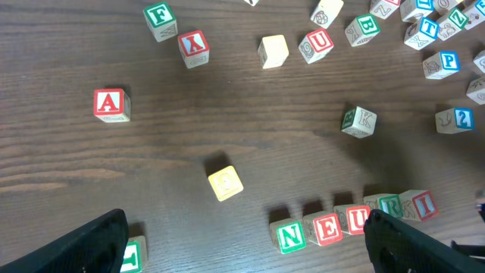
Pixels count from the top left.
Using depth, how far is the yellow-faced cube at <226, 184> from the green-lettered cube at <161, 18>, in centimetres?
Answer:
21.3 centimetres.
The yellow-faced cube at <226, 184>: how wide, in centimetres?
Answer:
3.0 centimetres.
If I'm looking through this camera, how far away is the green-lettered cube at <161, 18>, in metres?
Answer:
0.297 metres.
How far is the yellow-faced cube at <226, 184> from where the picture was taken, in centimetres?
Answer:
27.0 centimetres.
